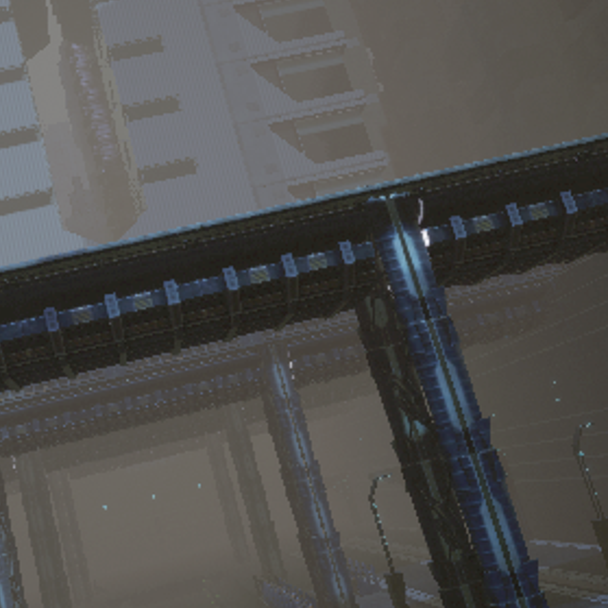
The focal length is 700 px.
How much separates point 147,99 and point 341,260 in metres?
49.7

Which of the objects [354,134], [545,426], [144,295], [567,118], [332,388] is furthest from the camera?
[354,134]

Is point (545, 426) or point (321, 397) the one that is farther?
point (321, 397)

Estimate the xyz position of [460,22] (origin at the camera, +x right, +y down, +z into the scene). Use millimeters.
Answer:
(11023, -21021, 58007)

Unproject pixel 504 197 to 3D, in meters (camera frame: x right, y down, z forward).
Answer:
(4.32, -2.36, 17.37)

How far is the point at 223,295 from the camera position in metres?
15.9

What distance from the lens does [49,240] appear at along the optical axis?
2176 inches

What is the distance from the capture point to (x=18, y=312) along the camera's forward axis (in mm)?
14303

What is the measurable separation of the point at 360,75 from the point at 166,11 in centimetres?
1885

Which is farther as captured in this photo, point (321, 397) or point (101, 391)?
point (321, 397)

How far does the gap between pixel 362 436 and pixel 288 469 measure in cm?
3147

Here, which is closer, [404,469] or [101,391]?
[404,469]

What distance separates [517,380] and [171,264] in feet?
89.4

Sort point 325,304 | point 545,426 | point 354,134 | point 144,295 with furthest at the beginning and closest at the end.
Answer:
1. point 354,134
2. point 545,426
3. point 325,304
4. point 144,295

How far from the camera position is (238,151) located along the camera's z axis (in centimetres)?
6107

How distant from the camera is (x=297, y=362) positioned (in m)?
30.9

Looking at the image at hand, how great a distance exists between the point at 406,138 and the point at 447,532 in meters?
57.2

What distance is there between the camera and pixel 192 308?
15365mm

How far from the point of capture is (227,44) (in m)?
63.7

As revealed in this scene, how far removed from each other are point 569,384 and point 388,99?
42945mm

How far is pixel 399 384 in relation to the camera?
17.1 meters

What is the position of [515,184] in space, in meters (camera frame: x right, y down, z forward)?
(4.53, -2.64, 17.33)

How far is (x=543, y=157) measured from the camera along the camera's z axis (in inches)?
705
